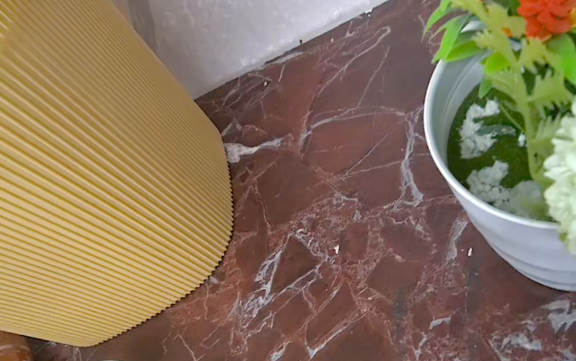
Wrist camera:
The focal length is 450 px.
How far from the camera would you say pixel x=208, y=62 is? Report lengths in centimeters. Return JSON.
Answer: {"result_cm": 54.6}
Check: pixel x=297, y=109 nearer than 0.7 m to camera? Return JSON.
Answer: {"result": true}
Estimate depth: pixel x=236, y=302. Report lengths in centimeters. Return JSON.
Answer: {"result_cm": 36.5}
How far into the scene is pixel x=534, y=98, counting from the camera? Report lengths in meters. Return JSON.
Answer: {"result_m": 0.144}
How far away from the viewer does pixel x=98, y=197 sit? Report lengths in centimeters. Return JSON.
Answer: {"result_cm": 31.1}
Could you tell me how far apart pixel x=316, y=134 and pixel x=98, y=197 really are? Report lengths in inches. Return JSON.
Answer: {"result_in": 7.2}
